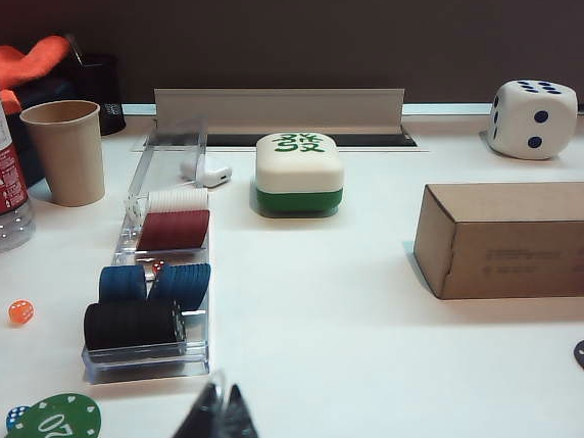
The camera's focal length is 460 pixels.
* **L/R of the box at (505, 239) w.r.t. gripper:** right
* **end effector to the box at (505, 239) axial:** 8.5 inches
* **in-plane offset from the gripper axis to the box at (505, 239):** right by 6.9 inches, then down by 3.7 inches
